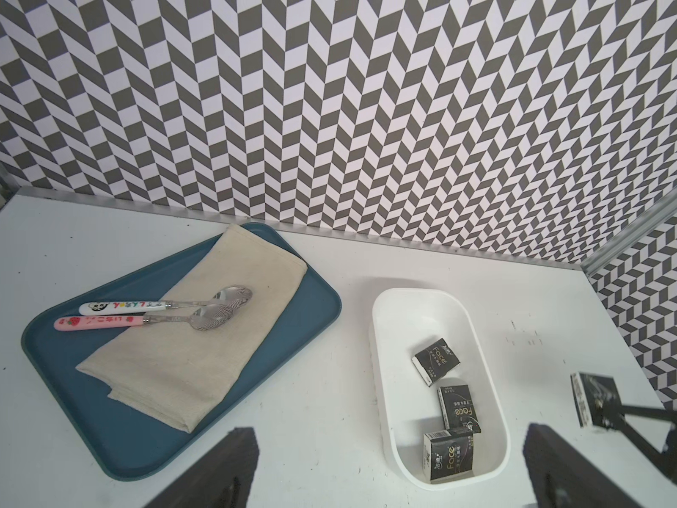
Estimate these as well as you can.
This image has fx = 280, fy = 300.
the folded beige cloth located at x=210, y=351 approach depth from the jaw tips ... 217 millimetres.
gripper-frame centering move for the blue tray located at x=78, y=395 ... 316 millimetres to the left / 172 millimetres down.
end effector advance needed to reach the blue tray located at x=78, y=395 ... 153 millimetres.
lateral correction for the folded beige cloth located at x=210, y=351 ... Left.
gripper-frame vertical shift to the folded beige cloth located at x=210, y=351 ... 173 millimetres down.
